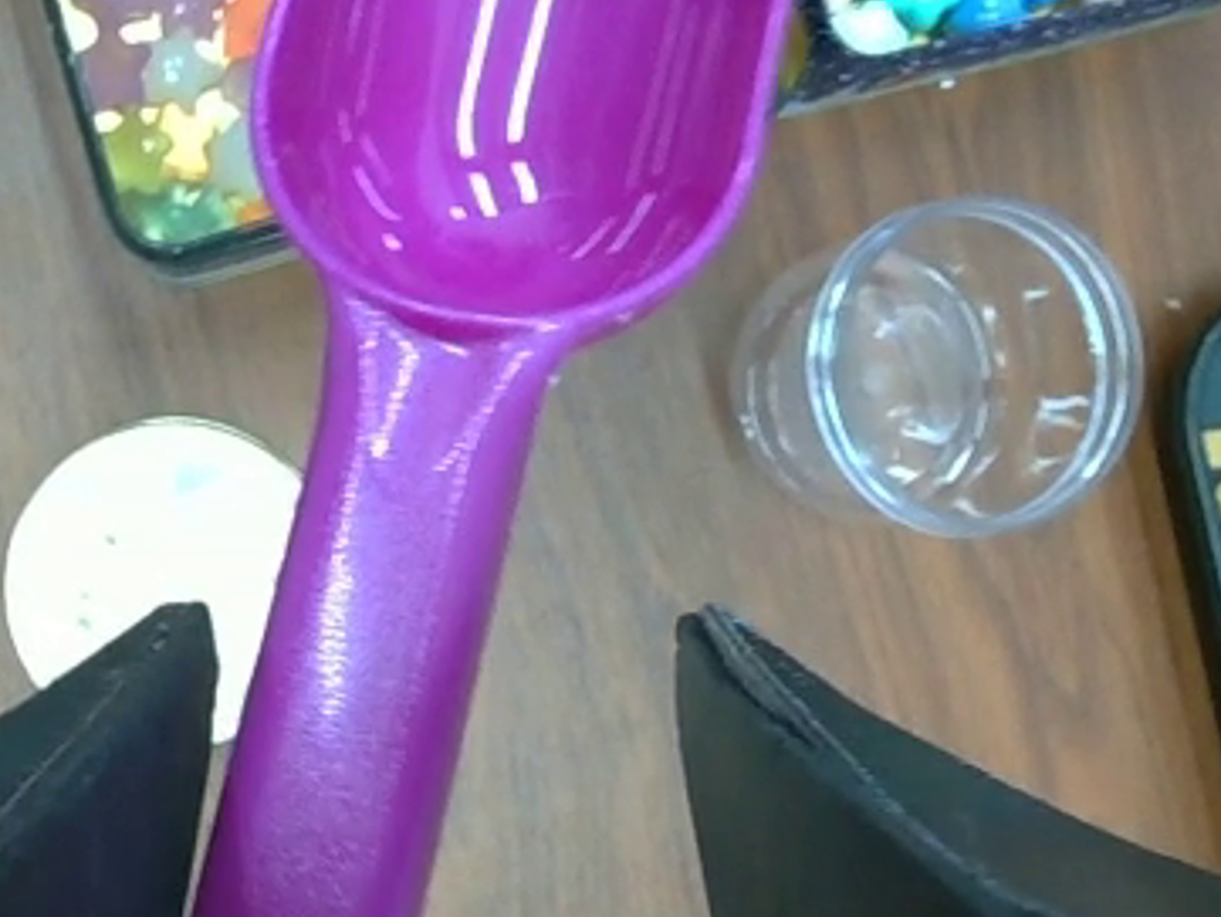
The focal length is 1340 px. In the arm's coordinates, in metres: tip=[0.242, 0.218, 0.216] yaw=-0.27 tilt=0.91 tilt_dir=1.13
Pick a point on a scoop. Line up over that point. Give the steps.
Scoop: at (512, 109)
Spot straight below the gripper: (440, 631)
Offset right in the picture ≈ 0.012 m
Offset up in the picture ≈ 0.064 m
Picture right, in the arm's axes = (cos(yaw), sin(yaw)) = (cos(-0.27), sin(-0.27)) = (0.964, -0.267)
Picture up, in the arm's axes = (-sin(yaw), cos(yaw)) = (0.267, 0.964)
Move = offset right × picture right + offset up × picture up = 0.012 × (0.964, -0.267) + 0.064 × (0.267, 0.964) = (0.029, 0.058) m
Goal = tip + move = (0.242, 0.218) + (0.029, 0.058) = (0.271, 0.276) m
Length of the move = √(0.029² + 0.058²) = 0.065 m
Lined up before moving (within 0.02 m)? 0.065 ≥ 0.02, so no
